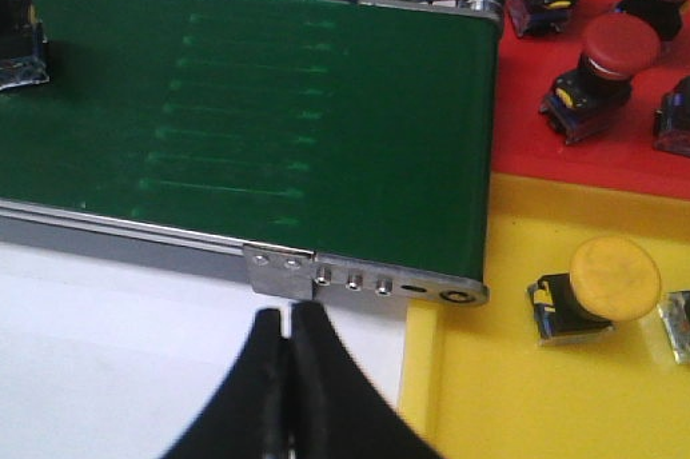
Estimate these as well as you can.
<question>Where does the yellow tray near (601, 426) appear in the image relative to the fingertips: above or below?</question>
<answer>The yellow tray near (601, 426) appears below the fingertips in the image.</answer>
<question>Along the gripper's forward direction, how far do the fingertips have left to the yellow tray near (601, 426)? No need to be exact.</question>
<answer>0.17 m from the fingertips.</answer>
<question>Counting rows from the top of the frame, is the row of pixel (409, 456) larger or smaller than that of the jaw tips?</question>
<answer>The row number is larger for pixel (409, 456).</answer>
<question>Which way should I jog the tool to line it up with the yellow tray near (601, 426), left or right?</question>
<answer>It's right for the yellow tray near (601, 426).</answer>
